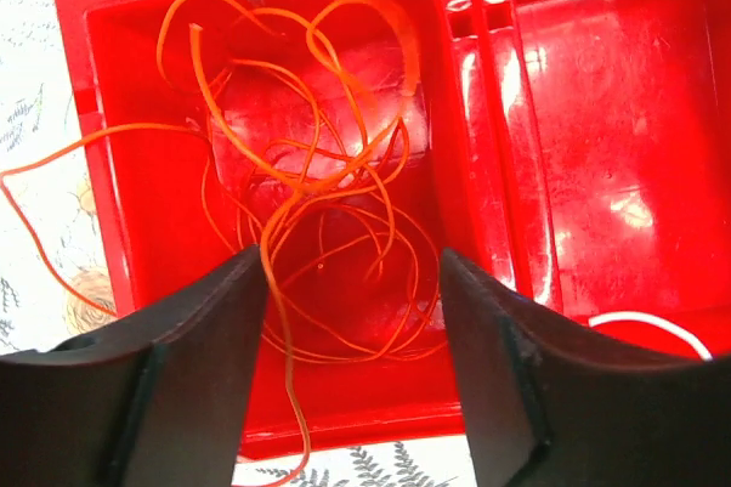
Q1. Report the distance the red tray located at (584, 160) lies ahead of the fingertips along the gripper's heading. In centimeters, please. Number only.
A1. 6.2

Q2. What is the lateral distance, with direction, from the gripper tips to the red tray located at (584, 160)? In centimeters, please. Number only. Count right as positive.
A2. +9.8

